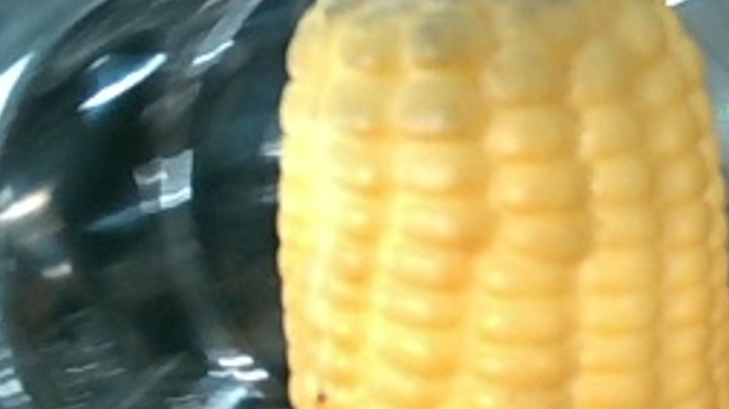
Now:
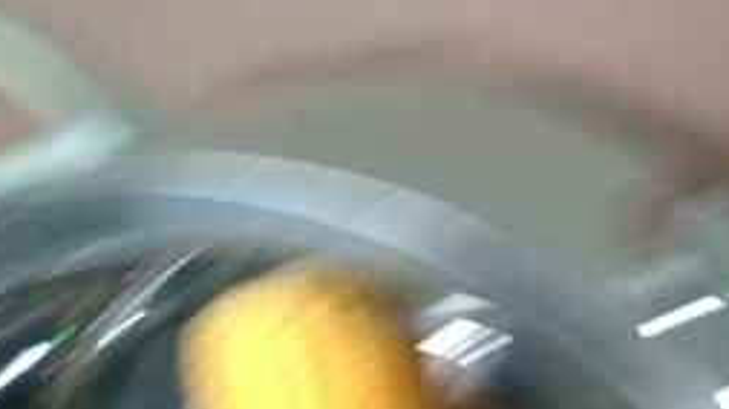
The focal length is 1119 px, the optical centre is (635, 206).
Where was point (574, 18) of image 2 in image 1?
out of view
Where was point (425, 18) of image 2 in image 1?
out of view
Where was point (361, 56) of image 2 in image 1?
out of view
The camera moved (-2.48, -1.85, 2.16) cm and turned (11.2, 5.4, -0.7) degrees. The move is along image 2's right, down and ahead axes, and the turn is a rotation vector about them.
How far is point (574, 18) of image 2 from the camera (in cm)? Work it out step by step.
In image 1: out of view, so can't triangulate
Depth ≈ 30.5 cm
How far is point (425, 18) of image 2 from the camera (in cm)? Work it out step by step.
In image 1: out of view, so can't triangulate
Depth ≈ 31.1 cm
